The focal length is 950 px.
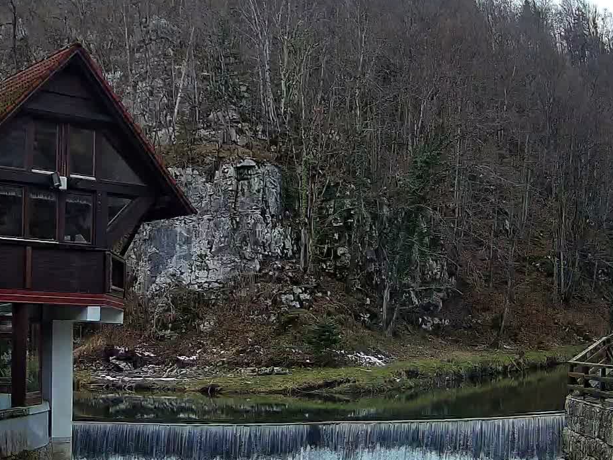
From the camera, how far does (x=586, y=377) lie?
953 inches

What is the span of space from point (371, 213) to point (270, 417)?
78.1 ft

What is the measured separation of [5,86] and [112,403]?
1584 centimetres

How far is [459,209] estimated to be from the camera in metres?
59.2

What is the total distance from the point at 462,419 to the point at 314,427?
4.05 m

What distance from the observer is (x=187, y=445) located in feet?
83.6

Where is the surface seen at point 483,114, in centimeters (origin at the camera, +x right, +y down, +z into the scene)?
(1144, -756, 6446)

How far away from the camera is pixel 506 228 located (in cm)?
6382

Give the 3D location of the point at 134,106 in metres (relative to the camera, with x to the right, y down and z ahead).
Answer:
(-10.23, -7.36, 55.88)

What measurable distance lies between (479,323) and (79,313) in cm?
4023

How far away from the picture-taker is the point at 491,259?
6101 centimetres

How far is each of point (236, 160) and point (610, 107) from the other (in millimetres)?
35991

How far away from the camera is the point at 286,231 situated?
51.6 meters

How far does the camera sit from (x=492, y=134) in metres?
66.6

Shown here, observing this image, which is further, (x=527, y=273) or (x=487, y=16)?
(x=487, y=16)

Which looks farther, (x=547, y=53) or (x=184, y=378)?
(x=547, y=53)

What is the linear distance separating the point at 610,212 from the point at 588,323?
462 inches

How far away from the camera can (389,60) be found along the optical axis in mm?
61630

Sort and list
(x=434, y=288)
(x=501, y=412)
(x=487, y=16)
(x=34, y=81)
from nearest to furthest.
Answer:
1. (x=34, y=81)
2. (x=501, y=412)
3. (x=434, y=288)
4. (x=487, y=16)

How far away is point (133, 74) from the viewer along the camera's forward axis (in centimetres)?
5713

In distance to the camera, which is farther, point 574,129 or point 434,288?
point 574,129

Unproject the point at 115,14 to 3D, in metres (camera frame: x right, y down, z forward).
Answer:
(-12.05, -13.68, 59.07)

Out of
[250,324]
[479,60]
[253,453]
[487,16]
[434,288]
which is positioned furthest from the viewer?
[487,16]
